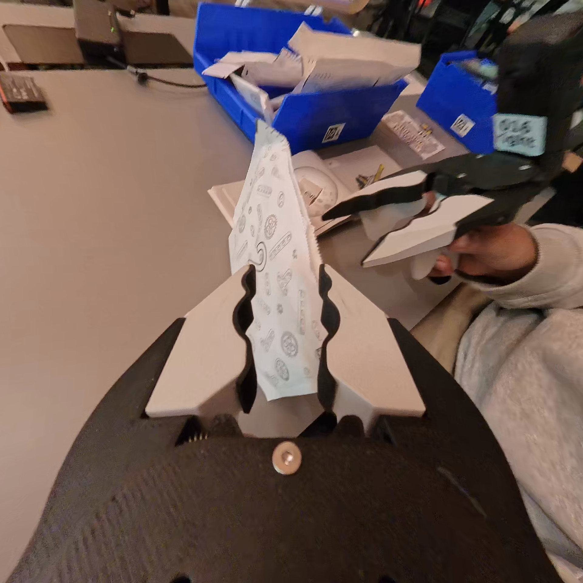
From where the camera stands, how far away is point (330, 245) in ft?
1.14

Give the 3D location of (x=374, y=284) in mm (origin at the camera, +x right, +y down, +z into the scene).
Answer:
(115, -10, 339)

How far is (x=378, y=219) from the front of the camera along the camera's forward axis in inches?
9.72

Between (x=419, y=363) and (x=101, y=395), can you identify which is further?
(x=101, y=395)

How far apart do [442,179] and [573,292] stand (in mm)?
197

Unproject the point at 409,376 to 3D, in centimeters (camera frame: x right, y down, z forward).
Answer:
(3.5, 2.5, 7.2)

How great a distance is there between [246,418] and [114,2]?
2.83 meters

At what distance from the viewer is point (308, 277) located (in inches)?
6.22

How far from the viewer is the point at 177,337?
0.09 m

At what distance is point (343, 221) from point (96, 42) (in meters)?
0.46

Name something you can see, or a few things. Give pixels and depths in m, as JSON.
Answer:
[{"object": "bench", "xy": [110, 195], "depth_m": 0.287}, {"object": "paper bag", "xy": [274, 284], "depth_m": 0.186}, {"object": "bins", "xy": [331, 120], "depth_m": 0.390}]

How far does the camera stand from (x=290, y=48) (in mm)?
454

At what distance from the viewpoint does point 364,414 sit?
0.07 metres

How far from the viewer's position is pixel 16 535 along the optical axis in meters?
0.16

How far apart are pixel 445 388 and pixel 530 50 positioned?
8.72 inches

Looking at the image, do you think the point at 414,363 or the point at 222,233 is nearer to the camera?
the point at 414,363

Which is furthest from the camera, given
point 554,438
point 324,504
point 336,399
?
point 554,438

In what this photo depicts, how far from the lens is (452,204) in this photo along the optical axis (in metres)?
0.18
